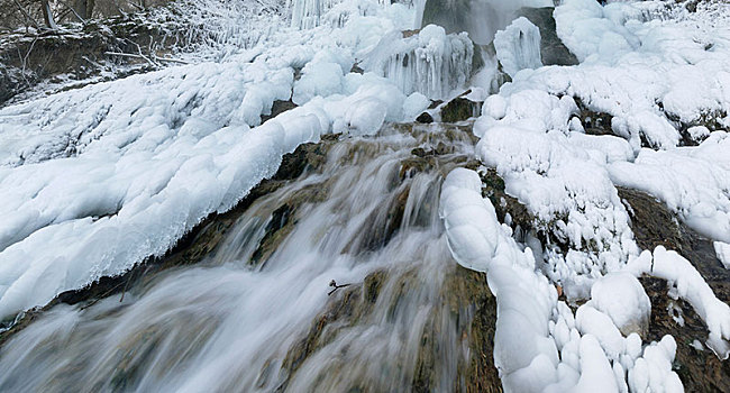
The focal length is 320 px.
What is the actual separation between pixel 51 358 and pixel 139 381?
1.90ft

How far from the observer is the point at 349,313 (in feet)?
6.61

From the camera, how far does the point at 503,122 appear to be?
3820 millimetres

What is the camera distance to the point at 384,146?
404 centimetres

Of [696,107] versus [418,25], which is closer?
[696,107]

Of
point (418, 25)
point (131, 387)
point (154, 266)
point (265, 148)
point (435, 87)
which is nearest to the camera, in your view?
point (131, 387)

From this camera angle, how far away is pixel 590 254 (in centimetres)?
217

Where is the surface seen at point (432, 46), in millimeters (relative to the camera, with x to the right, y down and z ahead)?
(1424, -3143, 6742)

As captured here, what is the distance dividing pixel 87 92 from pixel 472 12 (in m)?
8.58

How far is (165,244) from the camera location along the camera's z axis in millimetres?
2686

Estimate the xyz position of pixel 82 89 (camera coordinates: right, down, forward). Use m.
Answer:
(-5.41, -2.05, 6.16)

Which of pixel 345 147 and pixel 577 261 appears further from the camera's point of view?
pixel 345 147

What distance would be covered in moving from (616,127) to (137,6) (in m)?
12.5

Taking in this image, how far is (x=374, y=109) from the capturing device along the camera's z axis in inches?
181

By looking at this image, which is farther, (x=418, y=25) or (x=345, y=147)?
(x=418, y=25)

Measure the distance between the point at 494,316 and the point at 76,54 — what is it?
10.6 metres

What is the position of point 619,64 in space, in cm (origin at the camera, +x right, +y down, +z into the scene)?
(378, -196, 478)

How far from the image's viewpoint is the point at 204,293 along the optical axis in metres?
2.44

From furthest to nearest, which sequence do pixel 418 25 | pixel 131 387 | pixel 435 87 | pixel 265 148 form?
pixel 418 25 > pixel 435 87 > pixel 265 148 > pixel 131 387

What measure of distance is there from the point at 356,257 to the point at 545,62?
673cm

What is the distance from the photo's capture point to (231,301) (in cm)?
237

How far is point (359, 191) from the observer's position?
3.27 meters

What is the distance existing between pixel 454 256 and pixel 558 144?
1611mm
